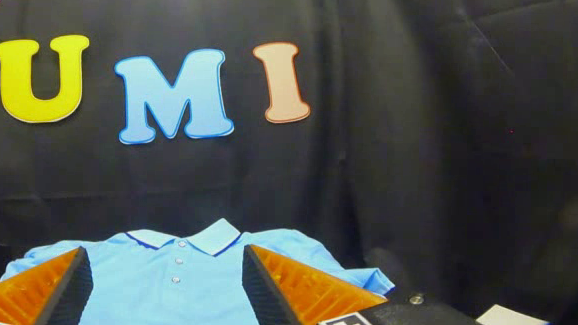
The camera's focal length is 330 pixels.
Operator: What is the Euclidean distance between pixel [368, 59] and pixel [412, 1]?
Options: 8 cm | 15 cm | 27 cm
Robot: 27 cm
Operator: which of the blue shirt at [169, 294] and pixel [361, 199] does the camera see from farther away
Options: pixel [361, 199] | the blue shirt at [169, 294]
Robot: pixel [361, 199]
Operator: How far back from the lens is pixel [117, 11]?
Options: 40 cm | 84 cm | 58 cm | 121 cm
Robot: 84 cm
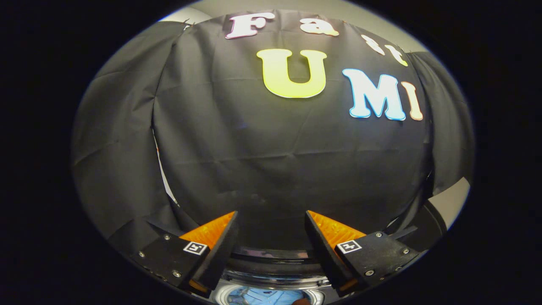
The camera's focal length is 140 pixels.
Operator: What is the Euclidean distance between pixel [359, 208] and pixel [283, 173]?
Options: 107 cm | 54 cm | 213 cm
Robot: 54 cm
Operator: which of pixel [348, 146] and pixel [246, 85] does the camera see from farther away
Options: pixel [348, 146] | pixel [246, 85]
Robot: pixel [348, 146]
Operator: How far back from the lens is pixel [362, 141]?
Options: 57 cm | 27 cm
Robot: 57 cm
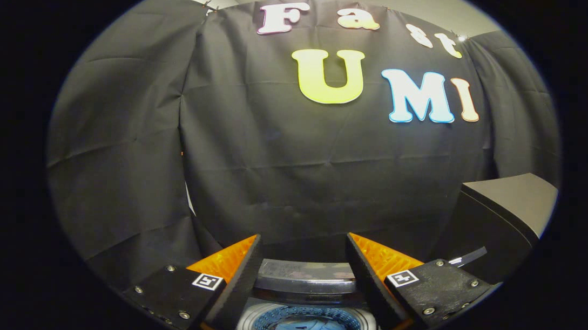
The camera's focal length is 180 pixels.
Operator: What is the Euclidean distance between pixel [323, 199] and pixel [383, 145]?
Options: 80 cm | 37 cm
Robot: 37 cm
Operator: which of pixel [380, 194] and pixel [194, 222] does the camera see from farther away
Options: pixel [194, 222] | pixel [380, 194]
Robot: pixel [380, 194]
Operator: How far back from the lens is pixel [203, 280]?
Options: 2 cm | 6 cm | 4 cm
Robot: 6 cm
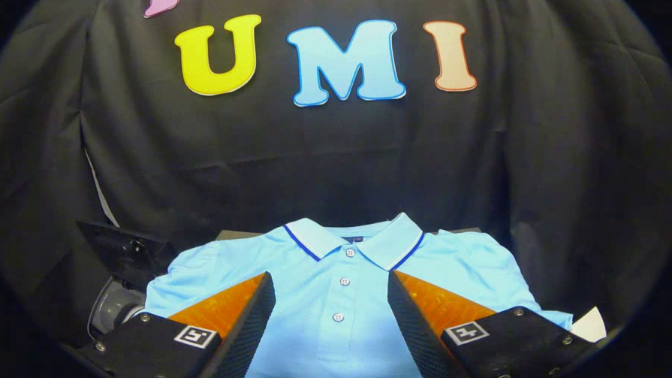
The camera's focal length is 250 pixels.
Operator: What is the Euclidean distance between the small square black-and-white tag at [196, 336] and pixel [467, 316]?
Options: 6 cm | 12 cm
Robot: 12 cm
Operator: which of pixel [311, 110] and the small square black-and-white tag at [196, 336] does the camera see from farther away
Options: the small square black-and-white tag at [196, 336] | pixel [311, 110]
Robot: pixel [311, 110]
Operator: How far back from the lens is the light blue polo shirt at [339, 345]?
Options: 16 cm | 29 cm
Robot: 16 cm
